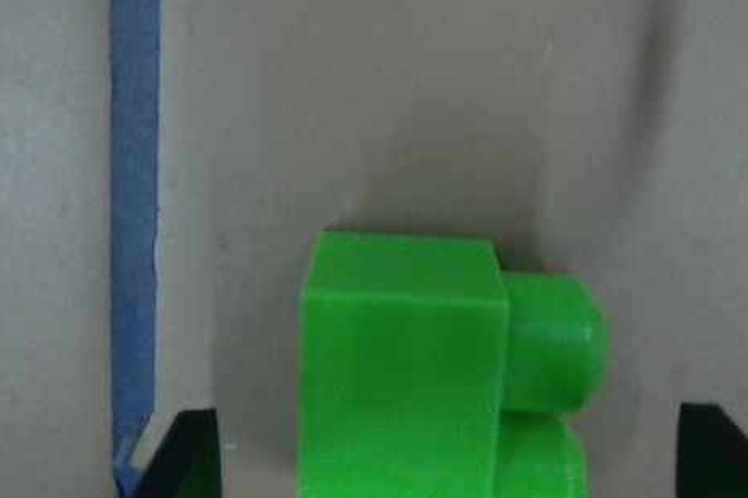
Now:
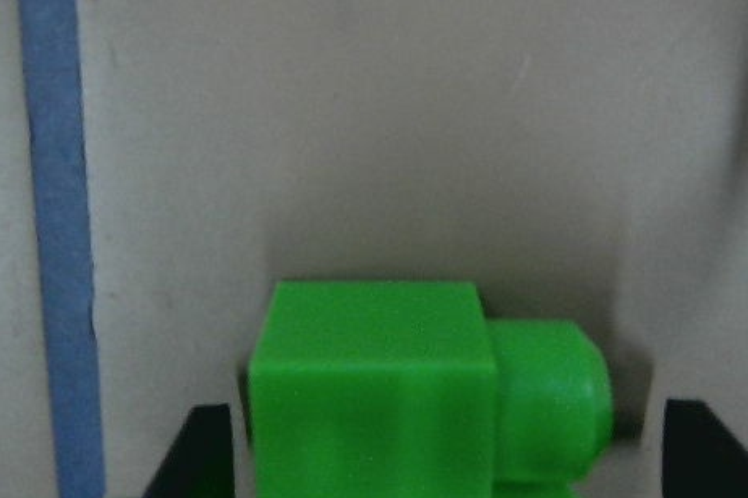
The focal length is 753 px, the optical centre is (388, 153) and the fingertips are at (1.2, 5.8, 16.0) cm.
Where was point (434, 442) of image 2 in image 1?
[454, 367]
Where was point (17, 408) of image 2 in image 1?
[81, 331]
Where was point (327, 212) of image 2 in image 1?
[366, 172]
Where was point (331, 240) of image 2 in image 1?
[368, 196]
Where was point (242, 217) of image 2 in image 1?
[291, 172]
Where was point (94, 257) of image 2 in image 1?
[160, 201]
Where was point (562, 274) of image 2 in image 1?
[568, 237]
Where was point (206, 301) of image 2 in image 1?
[255, 245]
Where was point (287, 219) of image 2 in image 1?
[331, 176]
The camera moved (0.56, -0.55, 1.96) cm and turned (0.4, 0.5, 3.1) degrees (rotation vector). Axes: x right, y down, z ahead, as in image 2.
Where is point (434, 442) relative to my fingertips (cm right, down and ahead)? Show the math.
In image 1: (454, 367)
Lens distortion: small
Corrected for the turn = (454, 367) rotated by (-0.4, -0.5, -3.1) degrees = (459, 369)
Shift in y = 369 - 442 = -73 px
Pixels from centre = 369 - 153 = 216 px
Depth = (focal length * move down - pixels from centre * move ahead) / shift = (753 * (-0.55) - 216 * 1.96) / (-73) = (-414.15 - 423.36) / (-73) = -837.51 / (-73) = 11.5 cm
Right of the camera = (x - centre x) * depth / focal length = (434 - 388) * 11.5 / 753 = 0.7 cm
Down from the camera = (y - centre y) * depth / focal length = (442 - 153) * 11.5 / 753 = 4.4 cm
From the fingertips = (right, down, depth) - fingertips = (0.7, 4.4, 11.5) - (1.2, 5.8, 16.0) = (-0.5, -1.4, -4.5) cm
Between the fingers? no
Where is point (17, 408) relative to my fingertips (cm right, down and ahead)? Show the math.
In image 1: (81, 331)
Lens distortion: small
Corrected for the turn = (81, 331) rotated by (-0.4, -0.5, -3.1) degrees = (83, 354)
Shift in x = 83 - 17 = 66 px
Pixels from centre = 83 - 388 = -305 px
Depth = (focal length * move right - pixels from centre * move ahead) / shift = (753 * 0.56 - (-305) * 1.96) / 66 = (421.68 - (-597.8)) / 66 = 1019.48 / 66 = 15.4 cm
Right of the camera = (x - centre x) * depth / focal length = (17 - 388) * 15.4 / 753 = -7.6 cm
Down from the camera = (y - centre y) * depth / focal length = (408 - 153) * 15.4 / 753 = 5.2 cm
From the fingertips = (right, down, depth) - fingertips = (-7.6, 5.2, 15.4) - (1.2, 5.8, 16.0) = (-8.8, -0.6, -0.6) cm
Between the fingers? no
